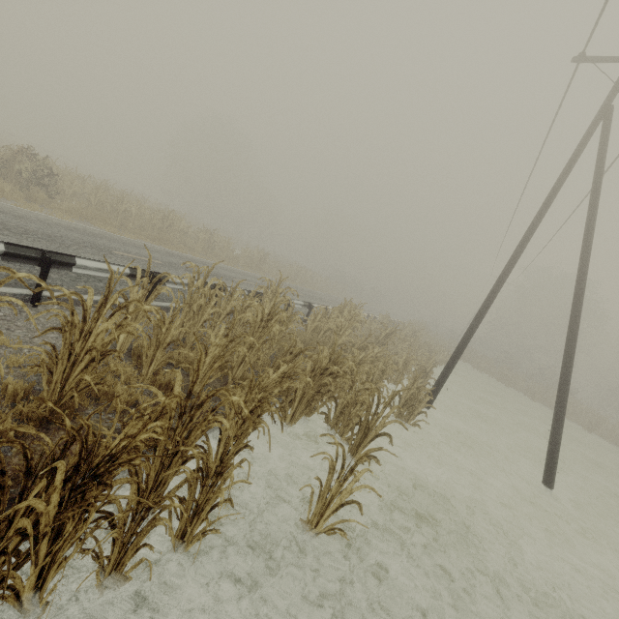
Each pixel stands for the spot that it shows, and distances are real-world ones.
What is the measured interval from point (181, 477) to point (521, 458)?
13333 millimetres

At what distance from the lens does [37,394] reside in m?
3.54

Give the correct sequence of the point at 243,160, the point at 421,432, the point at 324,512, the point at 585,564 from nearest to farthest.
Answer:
the point at 324,512 → the point at 585,564 → the point at 421,432 → the point at 243,160

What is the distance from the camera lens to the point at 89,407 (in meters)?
3.71

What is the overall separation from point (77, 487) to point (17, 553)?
2.09 feet

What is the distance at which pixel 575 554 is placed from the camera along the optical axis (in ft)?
22.5

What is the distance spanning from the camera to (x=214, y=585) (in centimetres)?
301

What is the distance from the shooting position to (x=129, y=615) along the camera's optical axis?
2.52m

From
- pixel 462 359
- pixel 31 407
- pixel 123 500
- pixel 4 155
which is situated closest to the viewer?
pixel 31 407

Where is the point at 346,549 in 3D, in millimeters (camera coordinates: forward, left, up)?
(4137, -498, -3212)

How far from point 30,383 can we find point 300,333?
6.93 meters

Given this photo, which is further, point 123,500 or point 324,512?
point 324,512

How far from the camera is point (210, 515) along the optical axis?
12.0 feet

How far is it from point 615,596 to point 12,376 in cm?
1089

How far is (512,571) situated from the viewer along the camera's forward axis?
5.32 metres

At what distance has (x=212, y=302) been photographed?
6.04 metres

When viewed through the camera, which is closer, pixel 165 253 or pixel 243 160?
pixel 165 253

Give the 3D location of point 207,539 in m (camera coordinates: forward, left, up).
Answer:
(3.40, 1.12, -2.52)

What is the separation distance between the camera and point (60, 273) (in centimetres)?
650

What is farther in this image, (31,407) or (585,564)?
(585,564)

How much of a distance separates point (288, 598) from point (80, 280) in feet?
22.4
